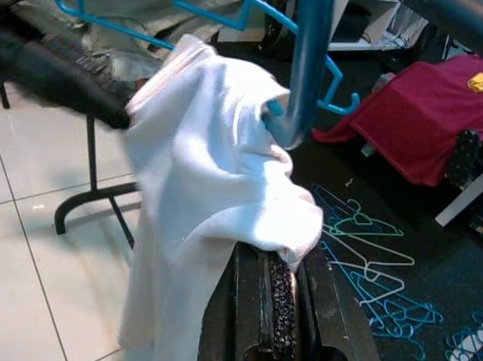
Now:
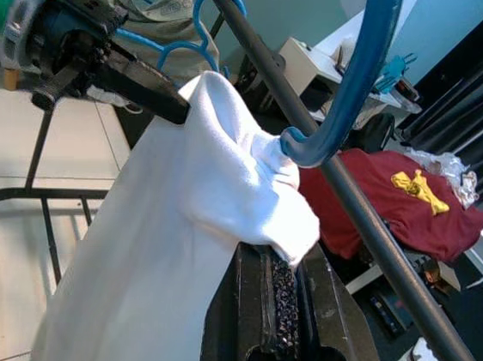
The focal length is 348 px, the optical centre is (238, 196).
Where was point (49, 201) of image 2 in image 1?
[116, 198]
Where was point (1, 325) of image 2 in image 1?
[107, 321]
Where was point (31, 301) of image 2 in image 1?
[127, 295]
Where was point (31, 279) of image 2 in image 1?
[121, 274]
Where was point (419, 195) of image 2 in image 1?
out of view
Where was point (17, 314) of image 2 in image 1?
[118, 308]
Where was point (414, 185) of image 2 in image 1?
out of view
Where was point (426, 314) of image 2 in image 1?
out of view
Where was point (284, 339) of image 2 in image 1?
on the gripper
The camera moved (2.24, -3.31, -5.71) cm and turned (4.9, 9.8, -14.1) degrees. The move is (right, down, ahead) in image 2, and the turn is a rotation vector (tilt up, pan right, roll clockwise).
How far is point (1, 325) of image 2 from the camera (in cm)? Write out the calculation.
In image 1: (107, 321)
Lens distortion: small
Corrected for the turn = (107, 321) rotated by (-4.9, -9.8, 14.1) degrees = (-7, 320)
Parallax in x = -7 - 1 = -8 px, too small to triangulate
Estimated depth ~ 86.7 cm
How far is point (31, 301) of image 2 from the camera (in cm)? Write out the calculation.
In image 1: (127, 295)
Lens distortion: small
Corrected for the turn = (127, 295) rotated by (-4.9, -9.8, 14.1) degrees = (26, 296)
Parallax in x = 26 - 31 = -5 px, too small to triangulate
Estimated depth ~ 92.4 cm
